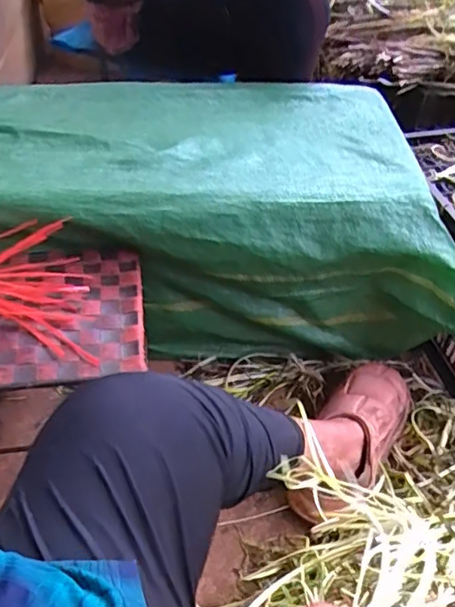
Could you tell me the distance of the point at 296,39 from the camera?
0.937 meters

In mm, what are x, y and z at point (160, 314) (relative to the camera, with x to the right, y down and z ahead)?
(-103, 19, 853)

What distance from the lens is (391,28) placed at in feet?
3.890

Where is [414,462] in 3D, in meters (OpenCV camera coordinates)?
(0.269, 0.228, 0.767)

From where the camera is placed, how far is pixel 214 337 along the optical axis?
2.951 ft

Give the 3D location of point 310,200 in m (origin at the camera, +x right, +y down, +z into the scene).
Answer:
(0.106, -0.127, 0.717)

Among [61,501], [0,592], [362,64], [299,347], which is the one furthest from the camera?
[362,64]

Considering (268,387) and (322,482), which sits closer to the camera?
(322,482)

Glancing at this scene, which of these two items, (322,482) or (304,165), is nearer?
(322,482)

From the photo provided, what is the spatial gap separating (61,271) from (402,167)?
0.465 meters

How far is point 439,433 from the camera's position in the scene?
2.631 ft

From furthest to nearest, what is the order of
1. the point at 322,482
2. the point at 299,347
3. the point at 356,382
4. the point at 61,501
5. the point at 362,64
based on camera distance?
the point at 362,64, the point at 299,347, the point at 356,382, the point at 322,482, the point at 61,501

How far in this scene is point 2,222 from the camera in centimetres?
70.2

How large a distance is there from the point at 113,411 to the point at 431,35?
3.414 feet

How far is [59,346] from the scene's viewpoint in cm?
62.6

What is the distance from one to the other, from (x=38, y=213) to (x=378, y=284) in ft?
1.507

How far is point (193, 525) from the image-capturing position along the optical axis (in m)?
0.447

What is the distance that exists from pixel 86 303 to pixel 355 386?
1.321ft

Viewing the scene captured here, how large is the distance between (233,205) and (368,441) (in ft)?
1.169

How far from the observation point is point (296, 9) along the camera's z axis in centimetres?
89.6

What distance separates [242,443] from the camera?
522 millimetres

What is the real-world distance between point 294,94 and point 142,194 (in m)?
0.366

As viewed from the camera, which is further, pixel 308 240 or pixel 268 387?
pixel 268 387
